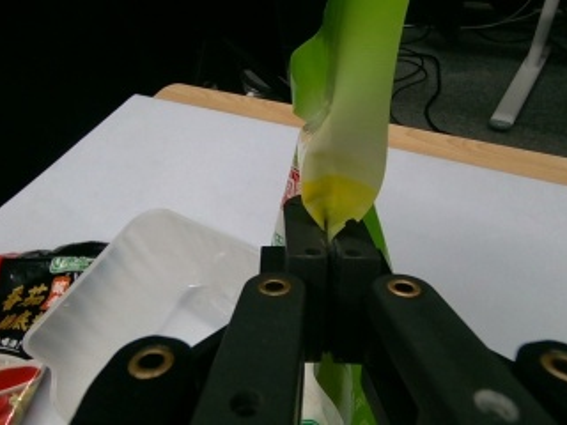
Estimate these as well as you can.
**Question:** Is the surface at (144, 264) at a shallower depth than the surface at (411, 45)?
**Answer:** Yes

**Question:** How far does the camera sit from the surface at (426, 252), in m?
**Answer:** 0.315m

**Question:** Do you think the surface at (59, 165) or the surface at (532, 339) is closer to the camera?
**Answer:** The surface at (532, 339)

